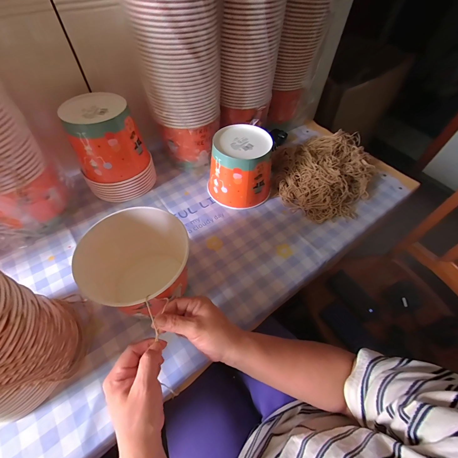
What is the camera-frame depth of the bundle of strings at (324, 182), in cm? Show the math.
Opposite edges: (273, 172), (375, 172)
Real size parallel to the image plane: about 26.5 cm
Apparent size = 375 - 273 = 102 px
Focal length: about 240 px
Distance = focal length * real size / apparent size = 240 * 26.5 / 102 = 62.4 cm
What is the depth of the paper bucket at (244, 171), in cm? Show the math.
Opposite edges: (240, 124), (240, 209)
Real size parallel to the image plane: about 20.2 cm
Apparent size = 209 - 124 = 85 px
Distance = focal length * real size / apparent size = 240 * 20.2 / 85 = 57.0 cm
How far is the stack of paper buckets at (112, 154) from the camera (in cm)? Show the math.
Opposite edges: (84, 93), (131, 199)
Real size parallel to the image plane: about 26.4 cm
Apparent size = sqrt((131 - 84)^2 + (199 - 93)^2) = 116 px
Distance = focal length * real size / apparent size = 240 * 26.4 / 116 = 54.6 cm
